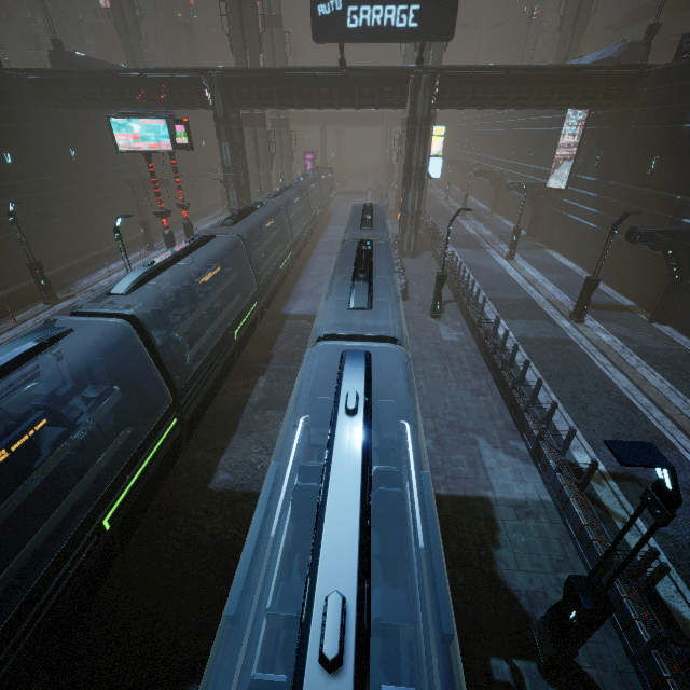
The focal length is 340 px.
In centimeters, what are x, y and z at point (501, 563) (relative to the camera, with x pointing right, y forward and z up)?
(373, 820, -519)

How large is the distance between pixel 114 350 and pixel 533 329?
18.2 metres

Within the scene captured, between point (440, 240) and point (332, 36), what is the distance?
1818 cm

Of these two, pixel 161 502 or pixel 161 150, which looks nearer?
pixel 161 502

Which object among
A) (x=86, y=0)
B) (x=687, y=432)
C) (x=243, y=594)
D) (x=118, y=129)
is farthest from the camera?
(x=86, y=0)

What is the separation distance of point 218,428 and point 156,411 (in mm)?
3614

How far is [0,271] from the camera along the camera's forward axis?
22.1 m

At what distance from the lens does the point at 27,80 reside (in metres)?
23.0

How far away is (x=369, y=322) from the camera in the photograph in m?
11.8

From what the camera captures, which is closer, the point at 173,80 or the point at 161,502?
the point at 161,502

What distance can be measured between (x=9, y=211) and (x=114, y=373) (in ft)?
51.5

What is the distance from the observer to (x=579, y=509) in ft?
28.1

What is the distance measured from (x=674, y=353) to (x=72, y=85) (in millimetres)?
38714

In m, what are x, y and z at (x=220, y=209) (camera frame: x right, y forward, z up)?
(-16.40, 45.44, 17.82)

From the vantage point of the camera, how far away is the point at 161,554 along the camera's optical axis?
30.8 feet

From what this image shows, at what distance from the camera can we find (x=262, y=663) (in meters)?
5.35

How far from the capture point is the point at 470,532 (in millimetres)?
8836

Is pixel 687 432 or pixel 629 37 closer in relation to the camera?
pixel 687 432

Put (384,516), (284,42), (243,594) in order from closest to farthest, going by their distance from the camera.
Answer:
(243,594)
(384,516)
(284,42)

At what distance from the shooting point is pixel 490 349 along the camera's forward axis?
14914 mm

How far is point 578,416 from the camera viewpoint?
12445 mm

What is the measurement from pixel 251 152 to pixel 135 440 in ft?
106

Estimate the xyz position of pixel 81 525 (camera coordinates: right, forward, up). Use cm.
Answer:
(-524, 686, -359)
